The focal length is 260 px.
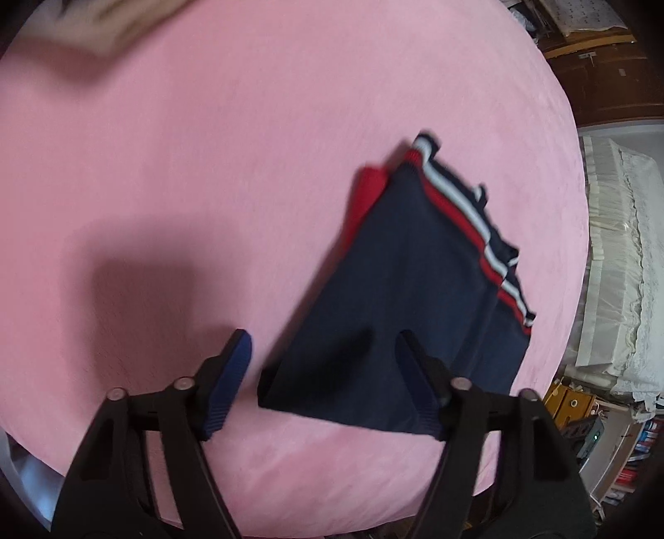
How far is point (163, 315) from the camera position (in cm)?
12.4

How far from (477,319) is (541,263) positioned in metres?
0.263

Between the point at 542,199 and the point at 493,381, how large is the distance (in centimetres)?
32.9

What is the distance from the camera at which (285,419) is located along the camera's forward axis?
159mm

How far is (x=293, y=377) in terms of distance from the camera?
0.486 feet

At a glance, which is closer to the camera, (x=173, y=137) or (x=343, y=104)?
(x=173, y=137)

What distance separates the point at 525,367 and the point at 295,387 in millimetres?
458

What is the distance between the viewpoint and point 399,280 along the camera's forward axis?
171mm

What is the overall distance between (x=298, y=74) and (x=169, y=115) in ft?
0.310

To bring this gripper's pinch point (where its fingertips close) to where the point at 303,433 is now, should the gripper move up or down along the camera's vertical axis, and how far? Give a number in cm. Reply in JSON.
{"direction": "down", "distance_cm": 9.6}

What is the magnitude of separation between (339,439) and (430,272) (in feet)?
0.517

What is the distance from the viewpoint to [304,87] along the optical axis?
0.487 ft

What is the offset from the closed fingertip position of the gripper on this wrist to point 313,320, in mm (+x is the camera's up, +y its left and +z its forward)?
(1, 8, 21)

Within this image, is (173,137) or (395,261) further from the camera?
(395,261)

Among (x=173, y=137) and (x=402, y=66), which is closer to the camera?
(x=173, y=137)

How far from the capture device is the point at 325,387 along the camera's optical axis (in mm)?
154

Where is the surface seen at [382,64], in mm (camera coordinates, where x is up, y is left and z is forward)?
(182, -50, 174)

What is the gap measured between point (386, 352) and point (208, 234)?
0.140m

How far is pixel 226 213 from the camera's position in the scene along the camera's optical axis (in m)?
0.136

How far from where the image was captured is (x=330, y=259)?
6.50 inches

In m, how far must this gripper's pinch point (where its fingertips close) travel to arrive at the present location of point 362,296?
0.041

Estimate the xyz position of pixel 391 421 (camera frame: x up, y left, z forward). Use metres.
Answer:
(-0.126, -0.051, 0.173)

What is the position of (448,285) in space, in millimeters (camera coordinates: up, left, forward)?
(-17, -98, 190)

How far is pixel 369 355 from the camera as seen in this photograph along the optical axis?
163mm

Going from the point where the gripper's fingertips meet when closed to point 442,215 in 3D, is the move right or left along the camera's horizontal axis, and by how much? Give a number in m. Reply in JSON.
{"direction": "right", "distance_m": 0.089}
